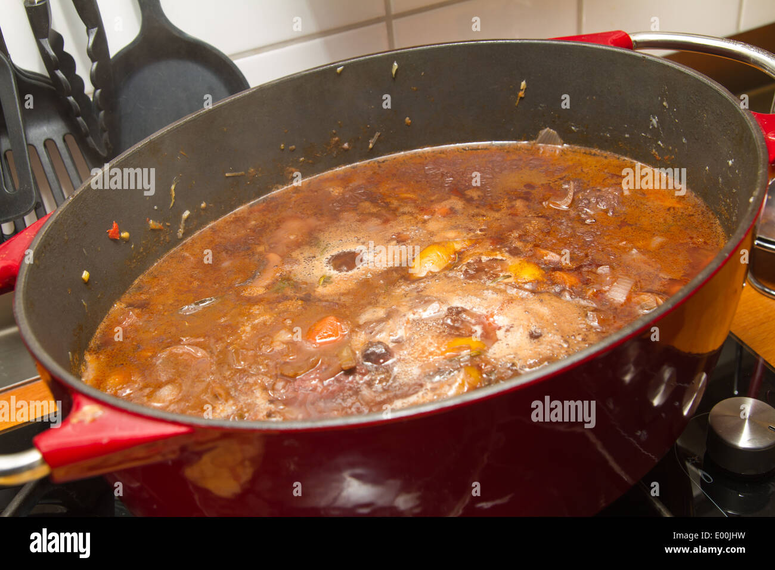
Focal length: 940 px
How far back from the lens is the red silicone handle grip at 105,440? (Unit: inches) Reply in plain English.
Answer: From the look of it, the red silicone handle grip at 105,440 is 16.4in from the camera.
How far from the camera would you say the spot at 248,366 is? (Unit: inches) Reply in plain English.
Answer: The depth at the spot at 248,366 is 22.0in.
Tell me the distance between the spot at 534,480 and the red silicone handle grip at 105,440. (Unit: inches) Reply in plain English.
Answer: A string stretched from the spot at 534,480 to the red silicone handle grip at 105,440 would measure 8.0in.
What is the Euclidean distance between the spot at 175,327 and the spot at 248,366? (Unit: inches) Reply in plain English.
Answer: The spot at 175,327 and the spot at 248,366 are 3.0in apart.
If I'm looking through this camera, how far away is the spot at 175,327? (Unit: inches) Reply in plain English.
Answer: The range from the camera to the spot at 175,327 is 23.9in.
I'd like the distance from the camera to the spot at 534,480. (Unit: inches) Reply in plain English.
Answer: From where the picture was taken, the spot at 534,480 is about 18.0in away.
